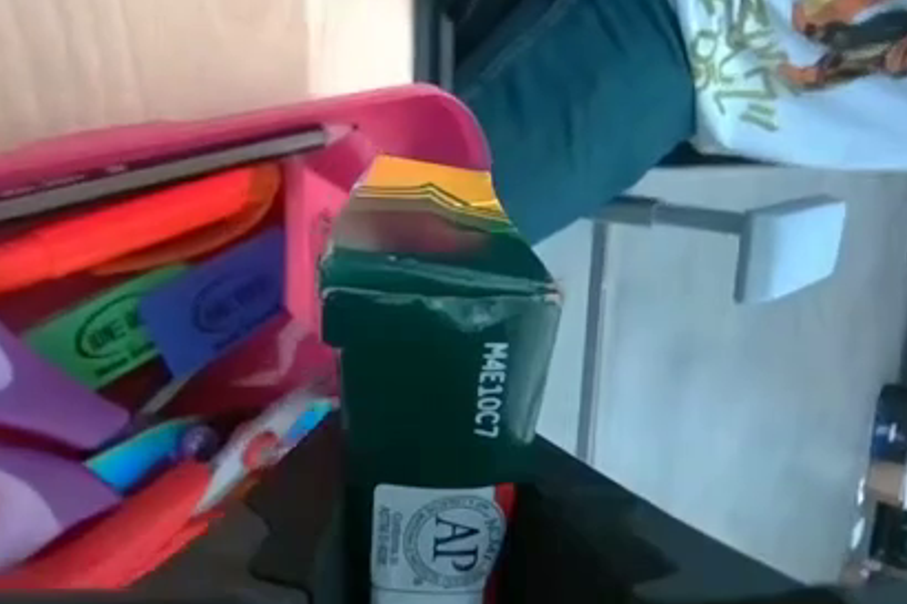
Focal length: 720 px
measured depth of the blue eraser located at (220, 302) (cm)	17.7
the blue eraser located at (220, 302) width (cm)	2.1
